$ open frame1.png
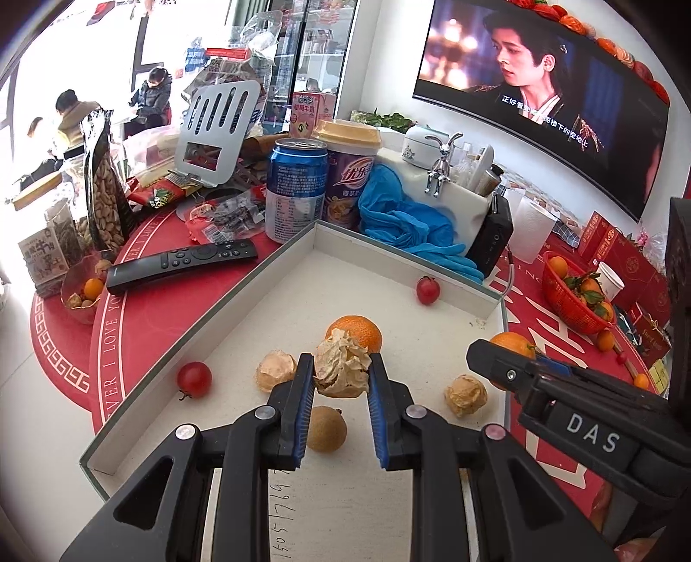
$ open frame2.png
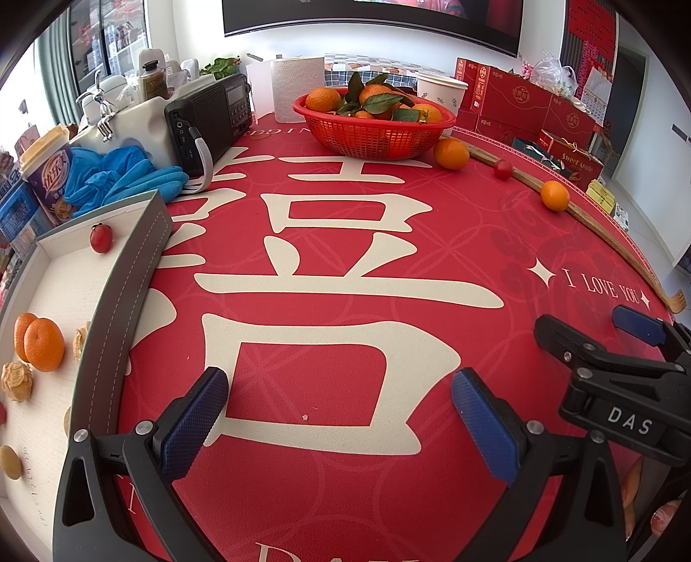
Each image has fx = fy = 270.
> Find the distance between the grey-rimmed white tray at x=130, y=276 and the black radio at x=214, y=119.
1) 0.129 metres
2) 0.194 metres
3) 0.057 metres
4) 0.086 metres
2
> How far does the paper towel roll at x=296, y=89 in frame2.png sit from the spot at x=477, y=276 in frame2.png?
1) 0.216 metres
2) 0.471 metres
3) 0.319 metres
3
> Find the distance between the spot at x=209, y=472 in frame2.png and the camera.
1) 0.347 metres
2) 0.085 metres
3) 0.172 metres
2
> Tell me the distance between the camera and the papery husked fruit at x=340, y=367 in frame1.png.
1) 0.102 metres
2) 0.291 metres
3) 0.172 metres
1
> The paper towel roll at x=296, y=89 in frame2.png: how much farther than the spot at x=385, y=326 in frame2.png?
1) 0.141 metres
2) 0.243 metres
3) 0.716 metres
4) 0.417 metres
1
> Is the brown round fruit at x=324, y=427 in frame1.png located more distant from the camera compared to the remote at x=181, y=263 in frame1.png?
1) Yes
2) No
2
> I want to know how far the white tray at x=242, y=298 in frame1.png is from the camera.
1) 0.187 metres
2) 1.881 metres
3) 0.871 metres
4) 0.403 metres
1
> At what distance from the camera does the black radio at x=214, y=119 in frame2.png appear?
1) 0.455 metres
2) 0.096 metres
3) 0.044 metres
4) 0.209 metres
4
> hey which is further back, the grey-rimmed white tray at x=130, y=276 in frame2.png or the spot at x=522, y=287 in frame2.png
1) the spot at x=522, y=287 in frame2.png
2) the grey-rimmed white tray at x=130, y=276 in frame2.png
1
